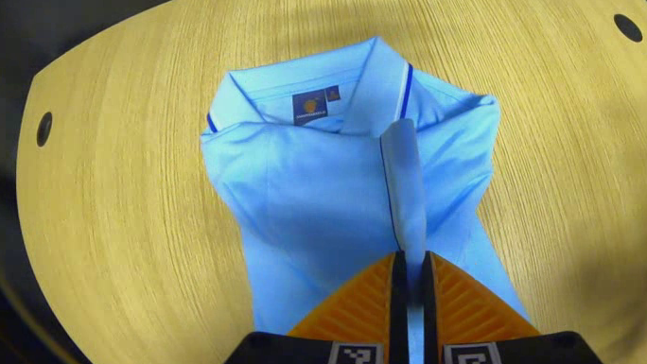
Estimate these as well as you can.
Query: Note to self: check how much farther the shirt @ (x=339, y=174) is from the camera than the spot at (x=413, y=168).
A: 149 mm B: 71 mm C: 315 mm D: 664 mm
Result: B
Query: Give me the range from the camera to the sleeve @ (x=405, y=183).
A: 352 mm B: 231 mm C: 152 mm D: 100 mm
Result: C
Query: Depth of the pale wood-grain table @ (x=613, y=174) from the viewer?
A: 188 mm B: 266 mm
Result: A
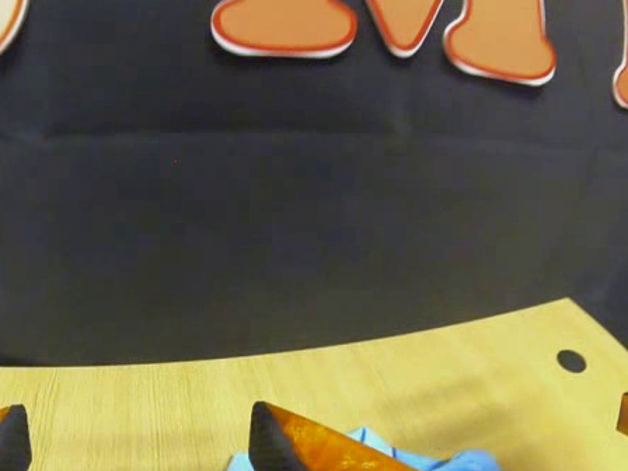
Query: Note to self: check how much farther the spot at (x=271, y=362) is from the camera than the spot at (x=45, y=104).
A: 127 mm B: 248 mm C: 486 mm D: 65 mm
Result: B
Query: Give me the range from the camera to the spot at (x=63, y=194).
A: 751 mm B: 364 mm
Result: B
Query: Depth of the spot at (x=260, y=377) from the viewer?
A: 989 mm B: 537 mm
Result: B
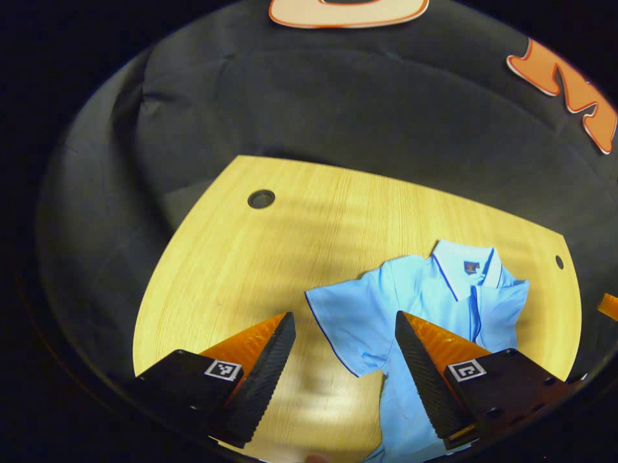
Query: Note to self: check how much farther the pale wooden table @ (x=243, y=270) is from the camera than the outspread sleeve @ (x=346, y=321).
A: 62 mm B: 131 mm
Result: A
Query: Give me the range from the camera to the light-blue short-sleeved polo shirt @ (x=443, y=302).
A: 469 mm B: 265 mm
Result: B
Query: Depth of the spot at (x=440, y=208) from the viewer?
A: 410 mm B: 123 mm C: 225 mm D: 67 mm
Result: A
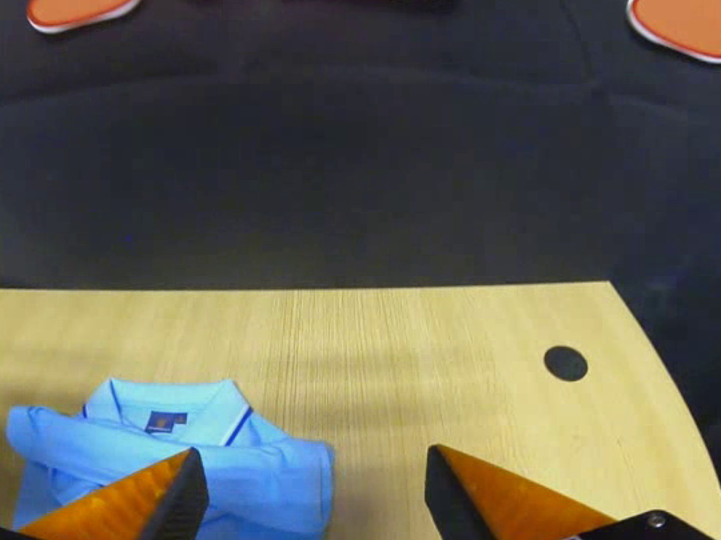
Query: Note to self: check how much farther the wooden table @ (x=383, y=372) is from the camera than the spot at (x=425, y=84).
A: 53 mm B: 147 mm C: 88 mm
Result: C
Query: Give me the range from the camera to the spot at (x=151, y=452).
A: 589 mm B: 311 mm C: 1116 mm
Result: B
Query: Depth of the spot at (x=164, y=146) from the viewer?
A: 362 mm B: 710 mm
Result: A
